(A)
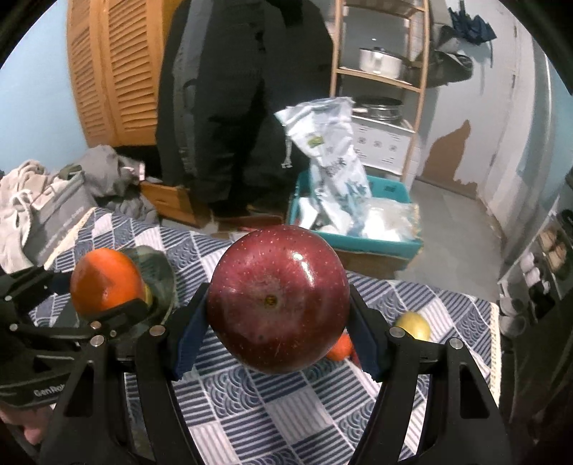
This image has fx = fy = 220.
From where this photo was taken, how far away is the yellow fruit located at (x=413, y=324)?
267 mm.
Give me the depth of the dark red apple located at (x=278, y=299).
86 mm.
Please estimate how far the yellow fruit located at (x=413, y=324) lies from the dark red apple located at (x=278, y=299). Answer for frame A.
297 mm.
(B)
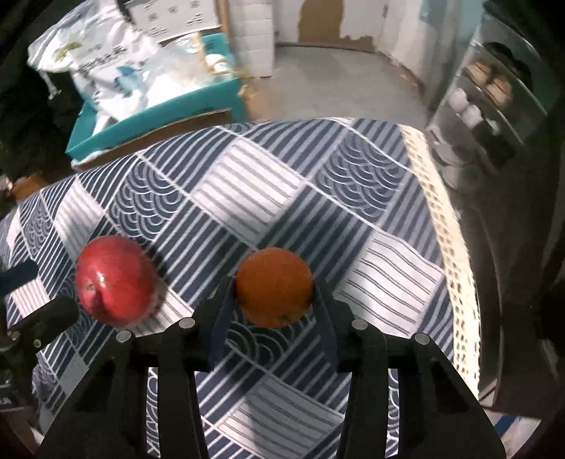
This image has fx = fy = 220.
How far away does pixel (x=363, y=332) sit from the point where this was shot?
70 mm.
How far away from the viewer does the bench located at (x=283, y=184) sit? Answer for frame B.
186 mm.
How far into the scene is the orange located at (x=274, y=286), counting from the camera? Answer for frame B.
104 mm.
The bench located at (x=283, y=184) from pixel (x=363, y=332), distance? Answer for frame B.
141 mm.
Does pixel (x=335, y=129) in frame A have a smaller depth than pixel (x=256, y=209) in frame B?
No.
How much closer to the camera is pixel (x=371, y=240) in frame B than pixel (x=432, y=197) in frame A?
1068 mm.
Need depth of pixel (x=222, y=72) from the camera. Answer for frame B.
260 mm.
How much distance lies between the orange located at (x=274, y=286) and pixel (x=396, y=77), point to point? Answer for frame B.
1445 mm.
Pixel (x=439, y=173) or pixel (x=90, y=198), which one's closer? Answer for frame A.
Pixel (x=90, y=198).
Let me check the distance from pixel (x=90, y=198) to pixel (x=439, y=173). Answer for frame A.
2013 mm.
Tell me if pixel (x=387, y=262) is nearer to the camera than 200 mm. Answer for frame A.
No.
